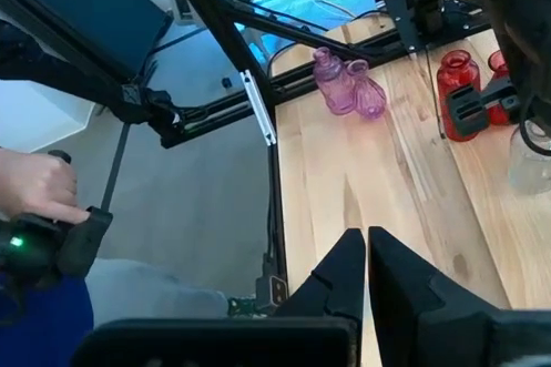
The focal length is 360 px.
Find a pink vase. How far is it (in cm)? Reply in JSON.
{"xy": [370, 97], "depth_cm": 62.7}
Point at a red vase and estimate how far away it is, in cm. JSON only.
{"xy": [459, 73], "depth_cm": 43.4}
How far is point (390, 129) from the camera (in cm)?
64.2
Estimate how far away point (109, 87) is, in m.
0.67
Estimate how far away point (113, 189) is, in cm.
225.3
